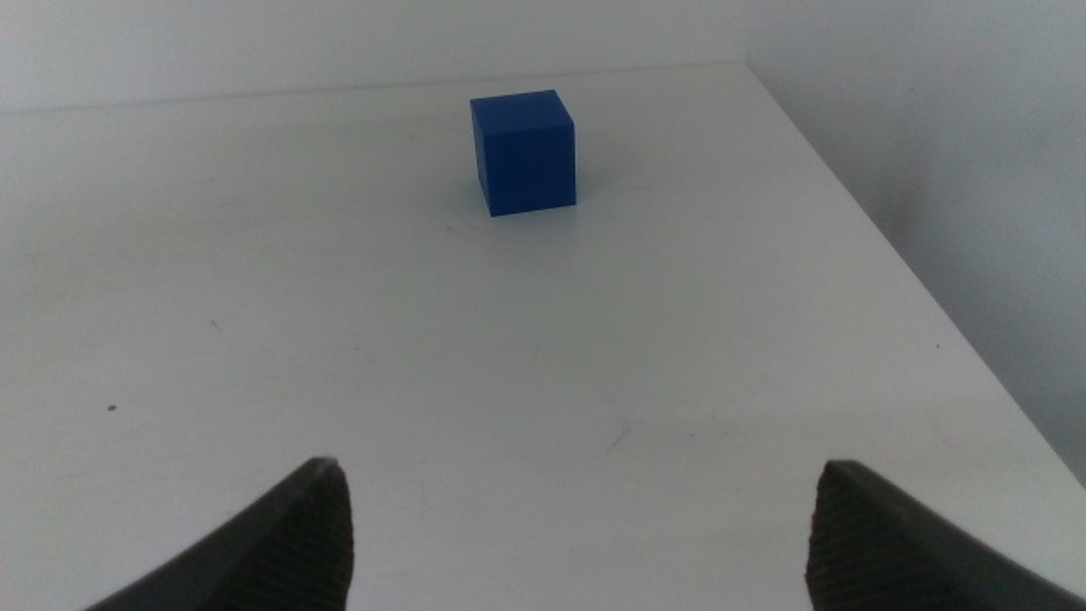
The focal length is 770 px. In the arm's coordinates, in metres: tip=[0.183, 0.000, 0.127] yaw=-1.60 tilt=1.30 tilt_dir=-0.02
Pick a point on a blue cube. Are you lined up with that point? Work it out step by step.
Blue cube: at (525, 151)
Going straight down, the gripper lands: below the picture
Gap right in the picture ≈ -0.019 m
Gap up in the picture ≈ 0.317 m
Picture right, in the arm's axes = (cos(yaw), sin(yaw)) = (cos(-1.60), sin(-1.60)) = (-0.029, -1.000)
Picture up, in the arm's axes = (-sin(yaw), cos(yaw)) = (1.000, -0.029)
Move = gap right · picture right + gap up · picture up = -0.019 · (-0.029, -1.000) + 0.317 · (1.000, -0.029) = (0.318, 0.010) m
New position = tip + move = (0.183, 0.000) + (0.318, 0.010) = (0.501, 0.010) m
Distance to move = √(0.318² + 0.010²) = 0.318 m
Lined up (within 0.02 m)? 0.318 ≥ 0.02, so no
